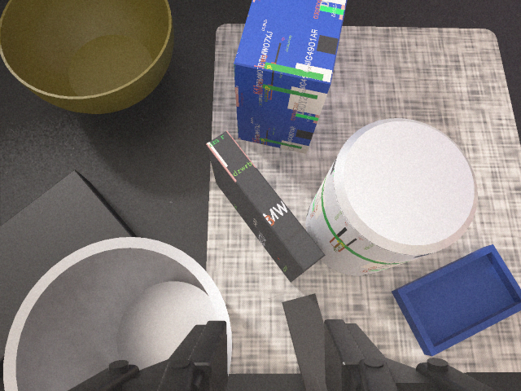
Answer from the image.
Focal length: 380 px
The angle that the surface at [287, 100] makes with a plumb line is 0 deg.
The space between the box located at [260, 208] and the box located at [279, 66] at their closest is 3.0 cm.
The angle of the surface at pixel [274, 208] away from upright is 90 deg.
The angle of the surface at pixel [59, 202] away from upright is 90 deg.
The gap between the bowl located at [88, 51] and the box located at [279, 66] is 5.8 cm.
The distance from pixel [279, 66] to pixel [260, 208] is 8.3 cm.
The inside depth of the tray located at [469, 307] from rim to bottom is 0.8 cm.
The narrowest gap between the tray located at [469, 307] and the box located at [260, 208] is 6.4 cm.
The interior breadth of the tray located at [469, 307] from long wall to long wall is 3.9 cm.
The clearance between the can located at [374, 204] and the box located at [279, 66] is 3.3 cm.
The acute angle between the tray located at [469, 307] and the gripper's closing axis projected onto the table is 23 deg.
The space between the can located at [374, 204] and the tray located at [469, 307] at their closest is 1.7 cm.
